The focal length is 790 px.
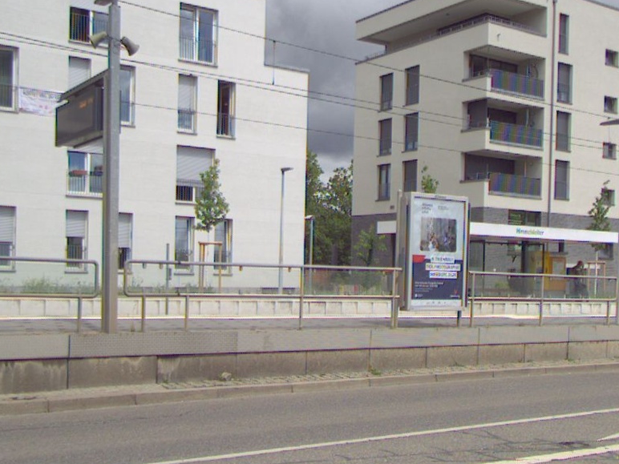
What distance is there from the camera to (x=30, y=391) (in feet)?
28.9

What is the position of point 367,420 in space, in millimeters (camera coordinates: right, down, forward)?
(613, 1941, 8418)

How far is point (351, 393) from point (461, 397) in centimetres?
140

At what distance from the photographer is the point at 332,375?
11251 millimetres

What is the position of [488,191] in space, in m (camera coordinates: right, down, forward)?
(10.21, -2.17, 46.07)

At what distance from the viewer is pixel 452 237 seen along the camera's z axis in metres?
13.6

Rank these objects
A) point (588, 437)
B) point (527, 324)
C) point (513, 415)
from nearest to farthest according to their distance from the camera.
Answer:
point (588, 437) → point (513, 415) → point (527, 324)

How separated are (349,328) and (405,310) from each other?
137 inches

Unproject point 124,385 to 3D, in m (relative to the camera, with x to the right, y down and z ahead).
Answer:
(-2.28, 1.80, 9.49)

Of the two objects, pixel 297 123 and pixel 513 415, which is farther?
pixel 297 123

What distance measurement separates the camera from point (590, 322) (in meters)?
15.6

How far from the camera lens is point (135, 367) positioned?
10.0m

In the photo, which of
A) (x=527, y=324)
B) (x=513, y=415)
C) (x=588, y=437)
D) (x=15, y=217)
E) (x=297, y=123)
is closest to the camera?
(x=588, y=437)

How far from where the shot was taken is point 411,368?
12217 mm

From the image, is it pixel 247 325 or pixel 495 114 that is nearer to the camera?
pixel 247 325

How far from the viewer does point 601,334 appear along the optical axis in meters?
15.8

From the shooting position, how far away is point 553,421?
8522 millimetres

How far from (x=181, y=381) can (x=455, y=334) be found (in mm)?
5320

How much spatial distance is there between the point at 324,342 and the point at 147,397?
3296 mm

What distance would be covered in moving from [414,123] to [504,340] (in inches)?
1462

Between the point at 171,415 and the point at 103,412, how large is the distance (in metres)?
0.77

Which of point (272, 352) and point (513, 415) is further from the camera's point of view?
point (272, 352)

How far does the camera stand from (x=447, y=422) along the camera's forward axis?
8.33m
